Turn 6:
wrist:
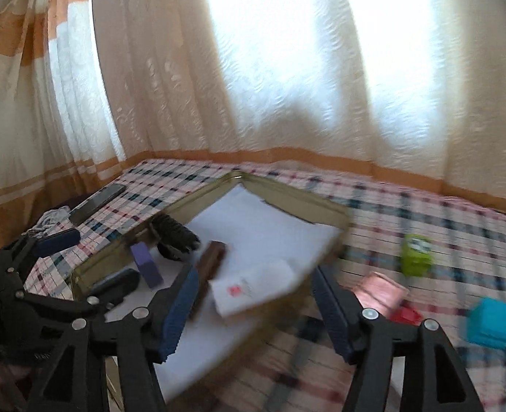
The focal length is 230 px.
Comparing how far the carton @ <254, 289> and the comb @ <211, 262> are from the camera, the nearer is the carton.
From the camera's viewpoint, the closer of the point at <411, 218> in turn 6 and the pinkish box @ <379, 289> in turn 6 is the pinkish box @ <379, 289> in turn 6.
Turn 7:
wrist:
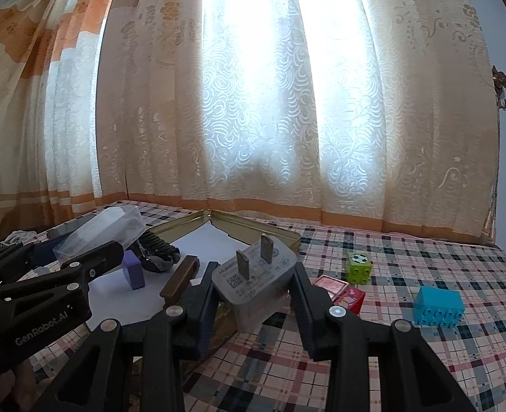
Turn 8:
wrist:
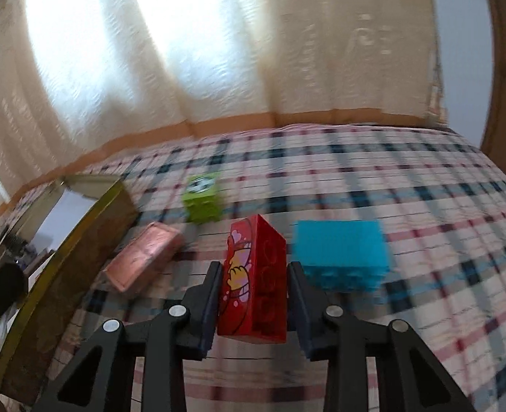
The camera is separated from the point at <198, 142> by 0.365 meters.
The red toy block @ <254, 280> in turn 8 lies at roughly 0.095 meters from the camera.
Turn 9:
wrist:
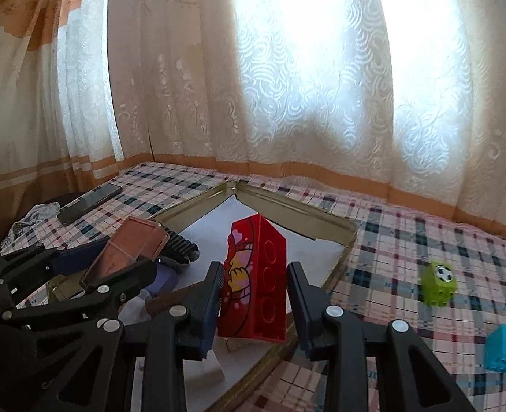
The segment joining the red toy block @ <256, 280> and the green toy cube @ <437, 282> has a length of 0.204 meters.
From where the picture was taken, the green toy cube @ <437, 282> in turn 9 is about 0.162 meters away.
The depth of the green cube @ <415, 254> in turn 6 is 0.190 meters.
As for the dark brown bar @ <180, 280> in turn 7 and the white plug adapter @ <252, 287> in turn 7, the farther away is the dark brown bar.
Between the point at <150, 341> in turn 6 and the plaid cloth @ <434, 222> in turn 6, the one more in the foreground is the point at <150, 341> in turn 6.
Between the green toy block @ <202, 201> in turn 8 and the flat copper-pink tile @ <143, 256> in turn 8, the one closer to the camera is the flat copper-pink tile.
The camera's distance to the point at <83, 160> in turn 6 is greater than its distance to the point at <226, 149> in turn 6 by 0.298 meters.
